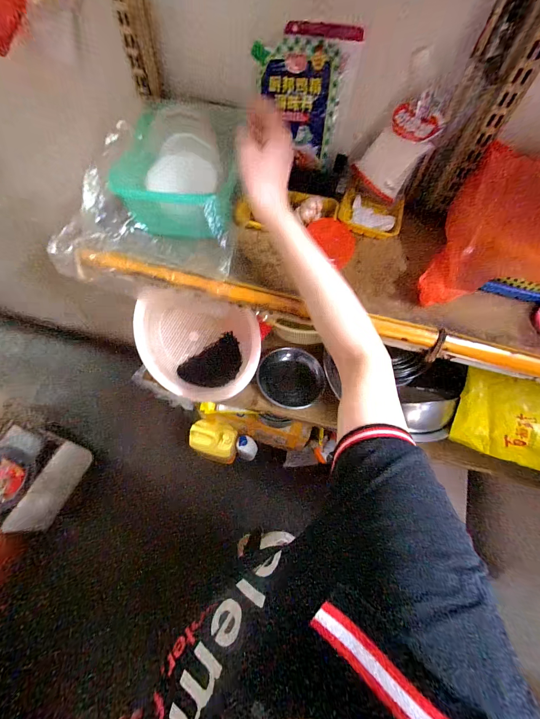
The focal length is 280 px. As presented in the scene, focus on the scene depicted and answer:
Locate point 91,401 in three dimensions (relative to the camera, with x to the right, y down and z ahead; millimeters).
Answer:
(-926, 218, 1462)

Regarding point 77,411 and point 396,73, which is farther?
point 77,411

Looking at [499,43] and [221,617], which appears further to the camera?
[499,43]

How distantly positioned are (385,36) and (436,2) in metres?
0.069

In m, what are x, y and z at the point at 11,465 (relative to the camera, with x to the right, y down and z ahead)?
(-0.935, 0.384, 1.021)

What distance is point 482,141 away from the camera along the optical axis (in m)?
0.452

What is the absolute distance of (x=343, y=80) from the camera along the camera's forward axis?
484mm

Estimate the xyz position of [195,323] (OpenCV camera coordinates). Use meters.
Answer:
(-0.199, -0.098, 0.756)

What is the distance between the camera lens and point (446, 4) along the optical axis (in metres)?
0.383

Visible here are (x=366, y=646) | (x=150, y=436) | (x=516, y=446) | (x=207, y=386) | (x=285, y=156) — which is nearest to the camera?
(x=366, y=646)

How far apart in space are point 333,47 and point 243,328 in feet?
1.861

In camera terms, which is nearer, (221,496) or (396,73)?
(396,73)

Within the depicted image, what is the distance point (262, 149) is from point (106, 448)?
155.8 centimetres

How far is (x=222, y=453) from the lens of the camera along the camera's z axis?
1168 millimetres

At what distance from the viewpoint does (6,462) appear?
39.85 inches

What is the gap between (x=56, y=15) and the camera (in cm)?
48.7

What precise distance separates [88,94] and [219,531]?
1495 millimetres

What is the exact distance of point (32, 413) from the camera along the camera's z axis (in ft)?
3.995

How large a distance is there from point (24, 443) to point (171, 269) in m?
1.236

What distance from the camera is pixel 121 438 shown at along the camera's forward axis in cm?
149.6

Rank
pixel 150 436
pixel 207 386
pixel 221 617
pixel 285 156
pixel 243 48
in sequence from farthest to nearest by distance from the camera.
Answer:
1. pixel 150 436
2. pixel 207 386
3. pixel 243 48
4. pixel 285 156
5. pixel 221 617

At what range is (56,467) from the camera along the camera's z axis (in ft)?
3.666

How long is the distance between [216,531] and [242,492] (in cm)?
19.6
